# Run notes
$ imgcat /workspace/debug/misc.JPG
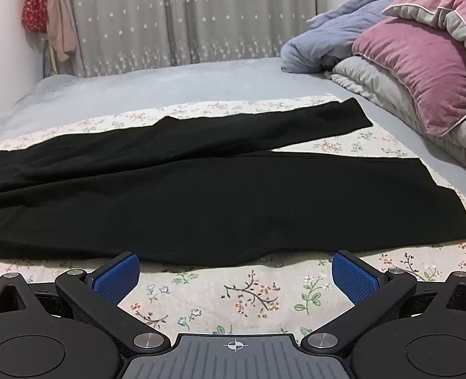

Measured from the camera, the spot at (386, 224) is 0.33 meters away.
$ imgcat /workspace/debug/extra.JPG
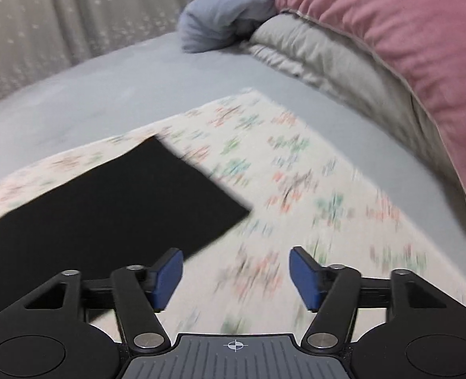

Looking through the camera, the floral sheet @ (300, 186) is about 0.30 meters away.
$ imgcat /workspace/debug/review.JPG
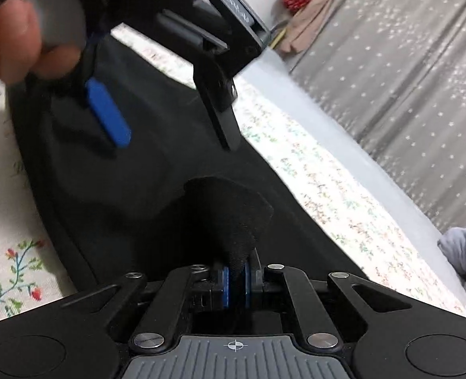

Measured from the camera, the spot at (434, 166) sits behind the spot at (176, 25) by 1.81 meters.
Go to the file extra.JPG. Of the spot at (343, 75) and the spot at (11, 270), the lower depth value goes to the spot at (11, 270).
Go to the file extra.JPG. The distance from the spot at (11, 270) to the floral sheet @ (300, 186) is 0.33 meters.
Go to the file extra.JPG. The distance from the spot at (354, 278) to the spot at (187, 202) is 0.24 meters.
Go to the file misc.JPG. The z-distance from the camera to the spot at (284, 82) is 0.97 meters.
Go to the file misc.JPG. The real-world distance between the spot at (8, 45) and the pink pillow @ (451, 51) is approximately 2.59 meters.
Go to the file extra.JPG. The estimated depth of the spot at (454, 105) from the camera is 0.19 meters.
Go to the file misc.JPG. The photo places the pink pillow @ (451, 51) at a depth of 0.41 meters.
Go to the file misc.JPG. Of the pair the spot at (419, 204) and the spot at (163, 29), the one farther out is the spot at (163, 29).
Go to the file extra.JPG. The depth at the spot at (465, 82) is 0.17 meters.
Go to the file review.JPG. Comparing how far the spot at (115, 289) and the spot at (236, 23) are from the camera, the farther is the spot at (236, 23).
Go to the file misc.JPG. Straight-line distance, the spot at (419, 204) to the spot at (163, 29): 2.34 meters.
